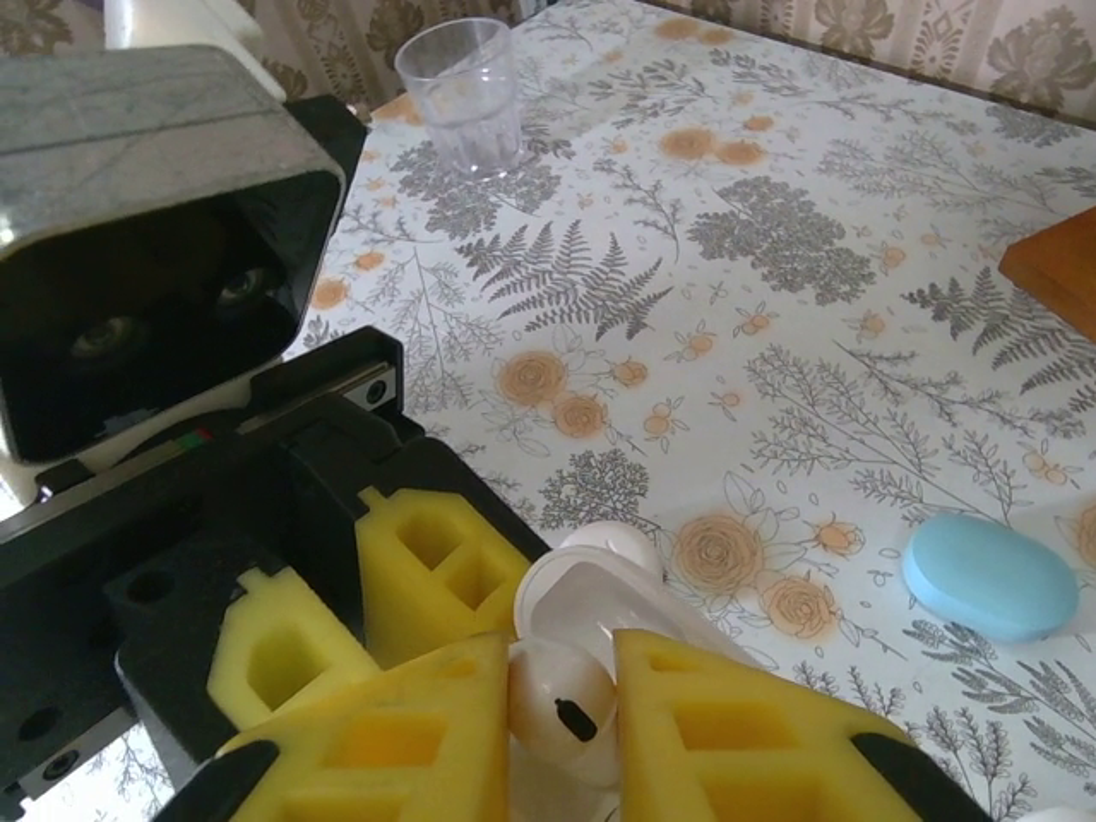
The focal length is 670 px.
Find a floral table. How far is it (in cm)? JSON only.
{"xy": [822, 309], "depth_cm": 38.4}
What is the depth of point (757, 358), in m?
0.37
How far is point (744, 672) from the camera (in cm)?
7.7
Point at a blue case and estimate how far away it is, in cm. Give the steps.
Pixel: (992, 577)
Opposite edges: (969, 627), (1012, 530)
Apparent span = sqrt((1012 - 969)**2 + (627 - 530)**2) = 106 px
Actual span ~ 4.3 cm
Depth = focal length * actual span / apparent span = 670 * 4.3 / 106 = 27.2 cm
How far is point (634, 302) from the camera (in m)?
0.41
